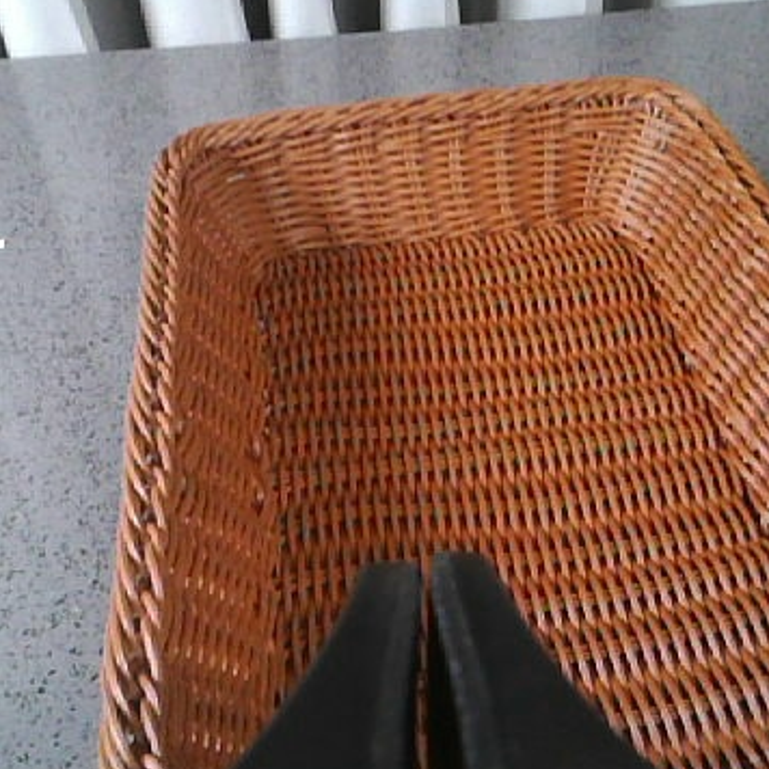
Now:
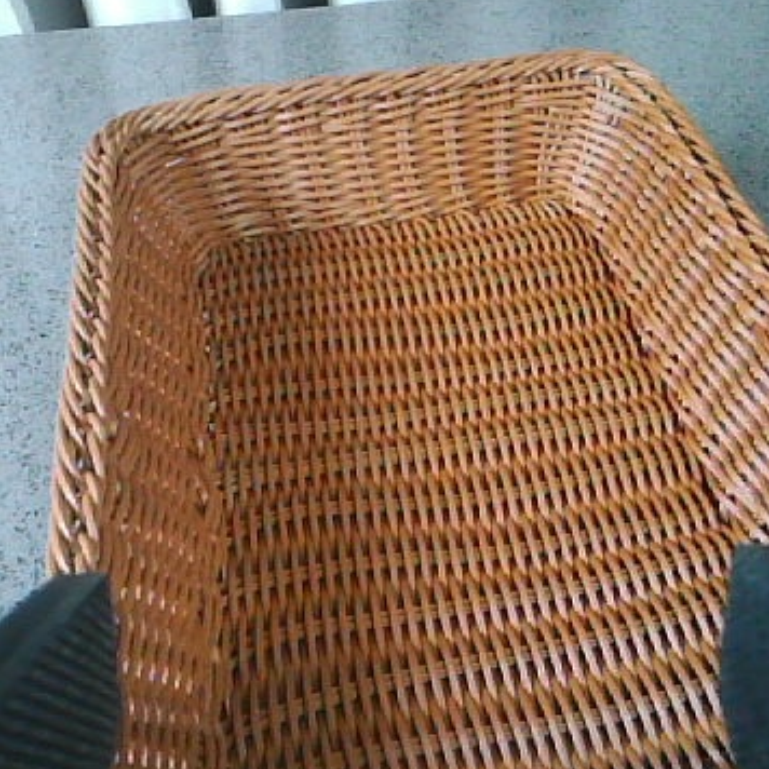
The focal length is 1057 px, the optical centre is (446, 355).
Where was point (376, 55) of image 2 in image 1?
[427, 79]
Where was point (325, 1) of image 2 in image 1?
[378, 26]
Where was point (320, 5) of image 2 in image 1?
[374, 30]
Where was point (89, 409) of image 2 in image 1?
[157, 407]
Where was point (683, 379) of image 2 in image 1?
[726, 396]
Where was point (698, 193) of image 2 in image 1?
[744, 217]
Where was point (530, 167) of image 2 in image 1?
[578, 189]
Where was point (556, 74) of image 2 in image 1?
[605, 100]
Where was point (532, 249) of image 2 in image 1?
[578, 268]
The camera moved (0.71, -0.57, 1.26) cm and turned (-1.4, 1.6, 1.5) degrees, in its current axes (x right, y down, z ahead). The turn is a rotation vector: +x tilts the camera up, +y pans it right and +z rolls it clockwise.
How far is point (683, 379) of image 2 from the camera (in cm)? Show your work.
Match in image 1: (726, 396)
Lens distortion: small
With the camera's turn undone = (726, 396) rotated by (1.4, -1.6, -1.5) degrees = (695, 363)
Disparity in y = 363 - 379 = -16 px
Pixels from centre = 363 - 355 = 8 px
Depth = (focal length · move down - pixels from centre · move ahead) / disparity = (1057 · (-0.57) - 8 · 1.26) / (-16) = (-602.49 - 10.08) / (-16) = -612.57 / (-16) = 38.3 cm
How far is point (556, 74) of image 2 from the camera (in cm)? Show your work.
Match in image 1: (605, 100)
Lens distortion: small
With the camera's turn undone = (605, 100) rotated by (1.4, -1.6, -1.5) degrees = (569, 70)
Disparity in x = 569 - 556 = 13 px
Pixels from centre = 569 - 446 = 123 px
Depth = (focal length · move right - pixels from centre · move ahead) / disparity = (1057 · 0.71 - 123 · 1.26) / 13 = (750.47 - 154.98) / 13 = 595.49 / 13 = 45.8 cm
